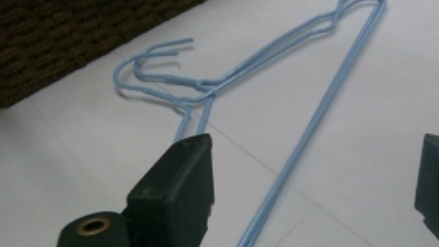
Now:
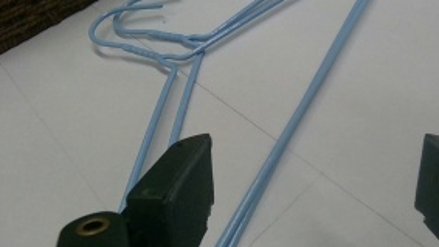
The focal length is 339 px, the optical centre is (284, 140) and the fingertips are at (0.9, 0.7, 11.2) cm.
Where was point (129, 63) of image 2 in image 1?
[148, 104]
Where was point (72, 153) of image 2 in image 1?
[97, 184]
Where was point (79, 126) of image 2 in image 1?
[104, 160]
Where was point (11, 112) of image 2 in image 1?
[42, 146]
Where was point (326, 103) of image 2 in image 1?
[322, 142]
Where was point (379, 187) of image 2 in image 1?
[368, 216]
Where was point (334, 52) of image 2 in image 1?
[329, 96]
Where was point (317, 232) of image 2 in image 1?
out of view
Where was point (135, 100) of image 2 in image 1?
[154, 137]
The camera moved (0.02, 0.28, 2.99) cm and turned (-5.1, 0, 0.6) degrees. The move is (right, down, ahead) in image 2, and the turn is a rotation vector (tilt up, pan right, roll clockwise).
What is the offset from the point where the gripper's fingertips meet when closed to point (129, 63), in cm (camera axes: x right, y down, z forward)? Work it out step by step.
In image 1: (148, 104)
Lens distortion: small
Without the rotation = (148, 104) rotated by (5.1, 0, -0.6) degrees = (146, 75)
Shift in x = 146 − 129 = 17 px
Pixels from centre = 146 − 284 = -138 px
Depth = (focal length × move right − pixels from centre × move ahead) ÷ shift = (339 × 0.02 − (-138) × 2.99) ÷ 17 = (6.78 − (-412.62)) ÷ 17 = 419.4 ÷ 17 = 24.7 cm
Right of the camera = (x − centre x) × depth ÷ focal length = (129 − 284) × 24.7 ÷ 339 = -11.3 cm
Down from the camera = (y − centre y) × depth ÷ focal length = (63 − 140) × 24.7 ÷ 339 = -5.6 cm
Offset = (right, down, depth) − fingertips = (-11.3, -5.6, 24.7) − (0.9, 0.7, 11.2) = (-12.2, -6.3, 13.5) cm
Would closing now pinch that exact spot? no
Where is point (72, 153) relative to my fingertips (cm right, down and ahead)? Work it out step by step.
In image 1: (97, 184)
Lens distortion: small
Without the rotation = (97, 184) rotated by (5.1, 0, -0.6) degrees = (99, 156)
Shift in x = 99 − 72 = 27 px
Pixels from centre = 99 − 284 = -185 px
Depth = (focal length × move right − pixels from centre × move ahead) ÷ shift = (339 × 0.02 − (-185) × 2.99) ÷ 27 = (6.78 − (-553.15)) ÷ 27 = 559.93 ÷ 27 = 20.7 cm
Right of the camera ≈ -13.1 cm
Down from the camera ≈ 0.8 cm
Offset = (right, down, depth) − fingertips = (-13.1, 0.8, 20.7) − (0.9, 0.7, 11.2) = (-14.0, 0.1, 9.5) cm
Would closing now pinch that exact spot? no
